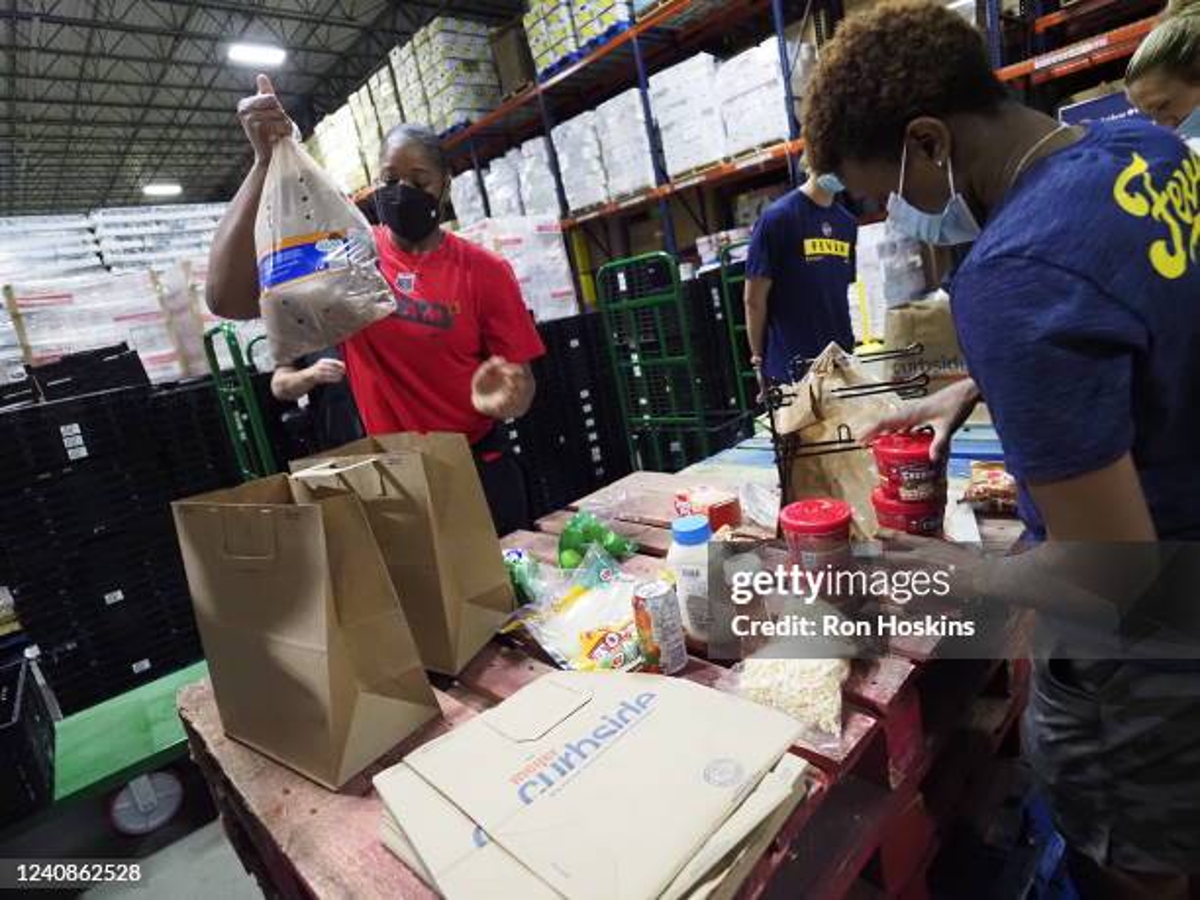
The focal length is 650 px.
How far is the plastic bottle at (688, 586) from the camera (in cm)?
106.0
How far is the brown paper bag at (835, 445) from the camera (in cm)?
119.3
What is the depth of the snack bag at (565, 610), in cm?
116.0
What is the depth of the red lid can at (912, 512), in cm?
107.7
